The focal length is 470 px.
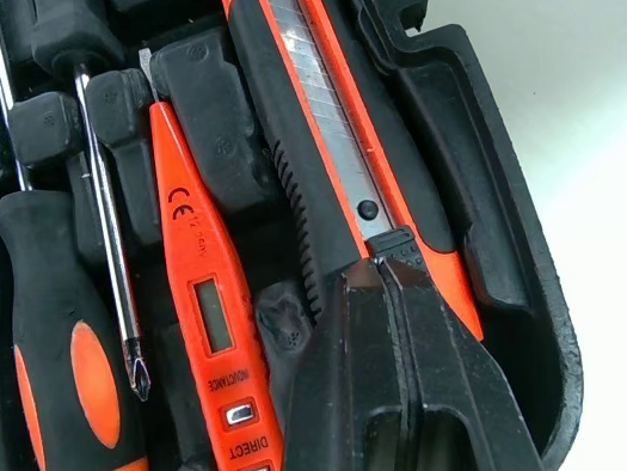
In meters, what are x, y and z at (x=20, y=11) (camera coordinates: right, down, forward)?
(-0.089, -0.069, 0.151)

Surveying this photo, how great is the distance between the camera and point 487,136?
0.11m

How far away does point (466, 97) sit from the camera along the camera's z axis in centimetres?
11.2

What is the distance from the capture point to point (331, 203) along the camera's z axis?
10.9 cm

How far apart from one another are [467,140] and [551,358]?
2.08 inches

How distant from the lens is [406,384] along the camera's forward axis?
62 mm

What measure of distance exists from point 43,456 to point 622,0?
19.6 centimetres

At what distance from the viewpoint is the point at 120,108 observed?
0.13 meters

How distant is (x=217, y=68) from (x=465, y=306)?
3.43 inches

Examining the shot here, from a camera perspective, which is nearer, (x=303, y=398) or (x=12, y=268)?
(x=303, y=398)

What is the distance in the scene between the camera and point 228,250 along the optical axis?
0.12 meters

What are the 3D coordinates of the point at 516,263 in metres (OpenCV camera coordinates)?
(0.045, 0.006, 0.103)

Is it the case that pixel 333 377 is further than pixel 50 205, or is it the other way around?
pixel 50 205

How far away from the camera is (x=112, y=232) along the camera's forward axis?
0.12m

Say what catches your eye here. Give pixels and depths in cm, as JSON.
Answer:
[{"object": "grey display", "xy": [214, 316], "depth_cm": 11.2}, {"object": "thin steel-shafted screwdriver", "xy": [106, 244], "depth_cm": 12.3}, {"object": "black-and-orange-handled larger screwdriver", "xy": [60, 358], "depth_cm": 11.2}]

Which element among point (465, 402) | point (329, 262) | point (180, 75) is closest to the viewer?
point (465, 402)

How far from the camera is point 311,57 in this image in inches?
4.86

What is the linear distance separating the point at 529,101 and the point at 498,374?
0.324 feet
